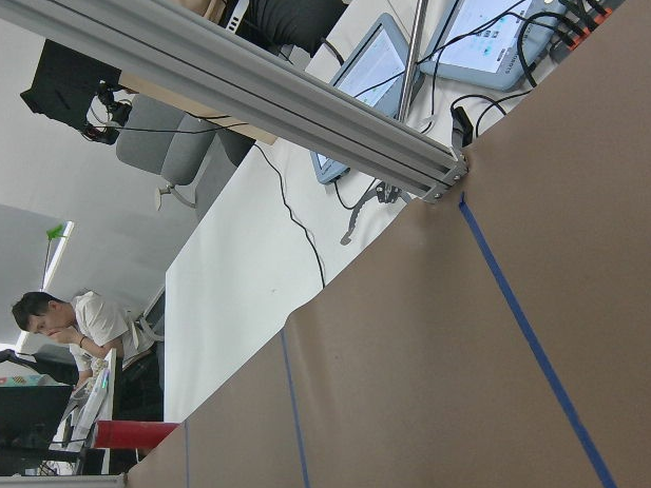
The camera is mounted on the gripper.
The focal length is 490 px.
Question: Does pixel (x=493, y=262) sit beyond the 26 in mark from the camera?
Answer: no

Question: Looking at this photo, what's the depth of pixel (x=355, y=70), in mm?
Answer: 978

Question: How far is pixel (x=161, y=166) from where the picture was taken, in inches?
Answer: 103.2

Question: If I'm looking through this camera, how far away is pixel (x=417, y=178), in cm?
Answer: 56.6

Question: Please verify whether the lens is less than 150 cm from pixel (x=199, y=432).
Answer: yes

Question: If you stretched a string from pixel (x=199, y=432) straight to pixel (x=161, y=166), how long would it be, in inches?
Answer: 75.5

